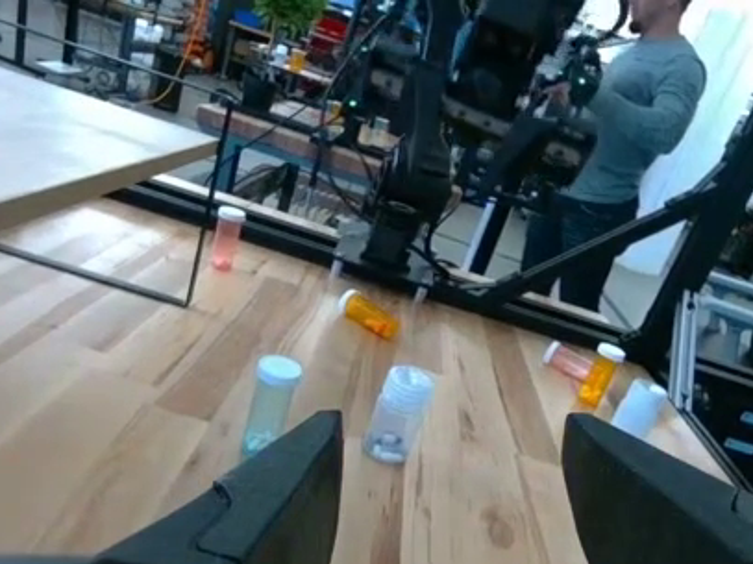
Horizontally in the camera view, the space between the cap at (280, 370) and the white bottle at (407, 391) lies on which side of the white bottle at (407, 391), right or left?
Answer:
Left
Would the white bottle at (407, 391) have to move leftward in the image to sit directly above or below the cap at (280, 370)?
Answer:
Yes
